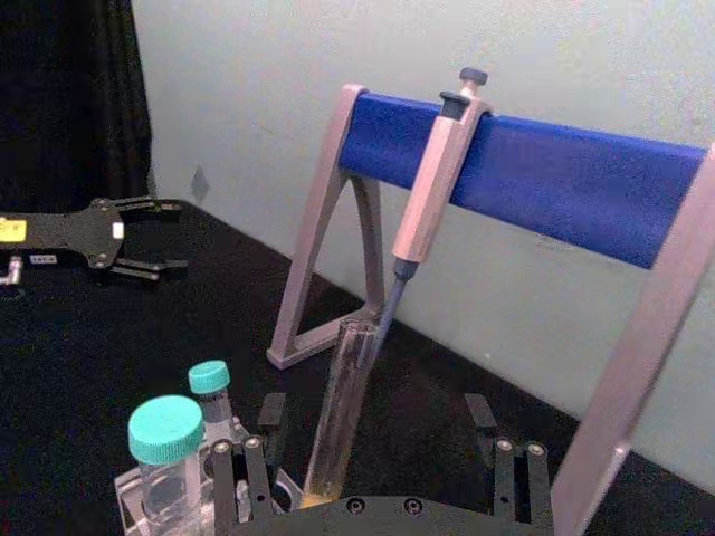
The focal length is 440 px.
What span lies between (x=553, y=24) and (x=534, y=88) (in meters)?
0.05

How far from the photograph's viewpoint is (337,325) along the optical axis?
0.51 m

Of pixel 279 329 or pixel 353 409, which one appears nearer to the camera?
pixel 353 409

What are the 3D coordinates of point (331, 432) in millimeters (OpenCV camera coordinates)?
(-11, 76, 202)

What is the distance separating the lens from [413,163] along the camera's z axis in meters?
0.34

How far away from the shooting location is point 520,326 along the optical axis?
450mm

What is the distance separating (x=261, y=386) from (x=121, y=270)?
166mm

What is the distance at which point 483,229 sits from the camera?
45.1cm

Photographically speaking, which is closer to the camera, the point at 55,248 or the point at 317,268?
the point at 55,248

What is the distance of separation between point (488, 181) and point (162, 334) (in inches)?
14.98

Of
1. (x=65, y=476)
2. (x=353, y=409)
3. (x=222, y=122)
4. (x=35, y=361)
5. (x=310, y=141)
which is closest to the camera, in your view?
(x=353, y=409)

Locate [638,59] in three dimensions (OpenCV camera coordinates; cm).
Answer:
(21.3, -15.7, 32.8)

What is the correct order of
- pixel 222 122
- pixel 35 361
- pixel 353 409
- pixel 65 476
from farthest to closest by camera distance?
pixel 222 122
pixel 35 361
pixel 65 476
pixel 353 409

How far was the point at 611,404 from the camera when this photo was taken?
0.25 meters

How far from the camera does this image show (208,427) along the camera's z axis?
25.1 centimetres

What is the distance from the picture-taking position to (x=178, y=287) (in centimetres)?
58.4

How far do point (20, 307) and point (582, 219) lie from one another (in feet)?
1.91

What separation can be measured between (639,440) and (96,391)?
49.2 cm

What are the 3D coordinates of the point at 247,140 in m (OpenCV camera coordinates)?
(-0.174, -0.208, 0.711)

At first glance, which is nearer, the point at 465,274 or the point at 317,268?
the point at 465,274

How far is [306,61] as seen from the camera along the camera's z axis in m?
0.57

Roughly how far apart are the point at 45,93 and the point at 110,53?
0.14 meters

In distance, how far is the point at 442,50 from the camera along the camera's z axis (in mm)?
436
